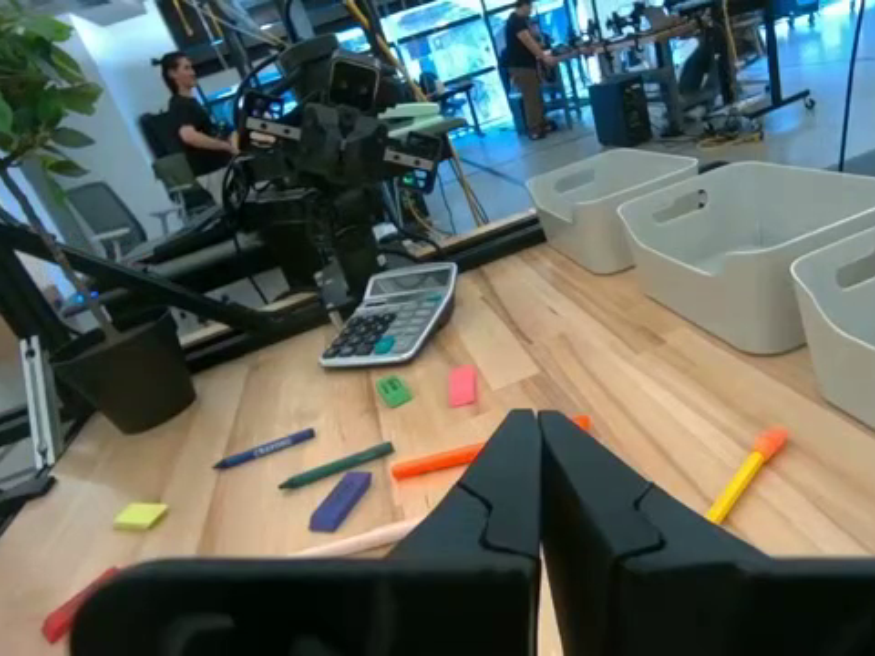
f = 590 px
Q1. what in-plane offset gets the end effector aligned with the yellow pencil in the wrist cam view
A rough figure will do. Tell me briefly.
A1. Just 6 inches right and 4 inches down.

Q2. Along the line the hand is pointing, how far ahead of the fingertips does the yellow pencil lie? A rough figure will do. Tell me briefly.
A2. Close to 7 inches.

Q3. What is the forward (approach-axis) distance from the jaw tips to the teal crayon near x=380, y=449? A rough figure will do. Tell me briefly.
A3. Approximately 11 inches.

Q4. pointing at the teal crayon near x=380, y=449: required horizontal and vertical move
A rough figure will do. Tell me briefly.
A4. Just 4 inches left and 7 inches down.

